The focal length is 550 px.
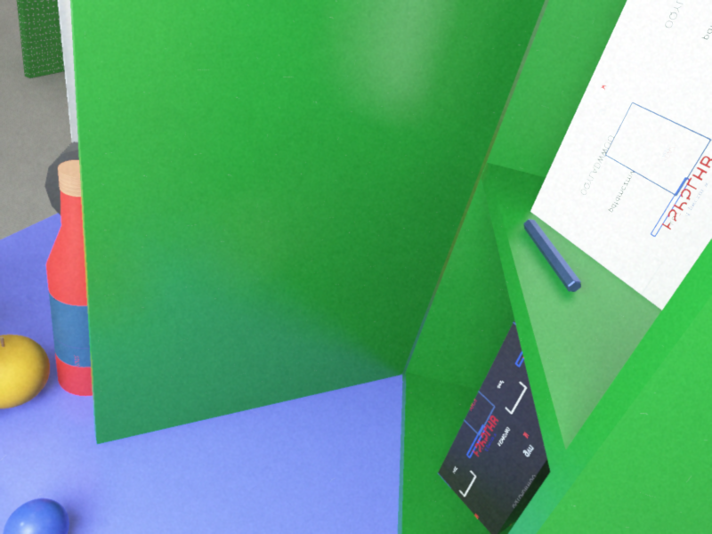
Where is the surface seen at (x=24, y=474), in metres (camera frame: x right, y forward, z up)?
(-0.278, 0.461, -0.174)

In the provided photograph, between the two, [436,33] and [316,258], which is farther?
[316,258]

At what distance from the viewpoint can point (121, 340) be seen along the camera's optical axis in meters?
0.44

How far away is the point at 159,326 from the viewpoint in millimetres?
448

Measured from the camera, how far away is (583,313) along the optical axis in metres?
0.32

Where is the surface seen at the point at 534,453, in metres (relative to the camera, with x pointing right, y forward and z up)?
(0.143, 0.440, -0.149)

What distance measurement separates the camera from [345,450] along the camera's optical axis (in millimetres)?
554

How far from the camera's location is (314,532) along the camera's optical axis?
477 millimetres

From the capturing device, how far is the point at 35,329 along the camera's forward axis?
0.59 m

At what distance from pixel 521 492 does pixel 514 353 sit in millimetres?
122

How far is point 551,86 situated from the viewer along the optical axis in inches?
18.03

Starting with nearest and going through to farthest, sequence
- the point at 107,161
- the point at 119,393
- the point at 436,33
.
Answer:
the point at 107,161, the point at 436,33, the point at 119,393

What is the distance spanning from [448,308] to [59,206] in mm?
430

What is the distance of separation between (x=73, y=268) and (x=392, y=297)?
29.4 cm

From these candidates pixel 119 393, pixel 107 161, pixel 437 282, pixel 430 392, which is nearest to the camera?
pixel 107 161

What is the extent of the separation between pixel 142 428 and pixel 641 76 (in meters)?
0.49

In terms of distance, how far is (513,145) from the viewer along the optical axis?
0.49m

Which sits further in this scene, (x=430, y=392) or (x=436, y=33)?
(x=430, y=392)

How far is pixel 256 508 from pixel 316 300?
0.19 meters

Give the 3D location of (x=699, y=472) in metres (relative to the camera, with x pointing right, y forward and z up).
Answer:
(0.130, 0.208, -0.078)

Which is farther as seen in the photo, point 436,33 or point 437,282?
point 437,282

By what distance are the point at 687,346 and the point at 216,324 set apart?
1.231ft

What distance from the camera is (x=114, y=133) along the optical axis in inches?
13.46
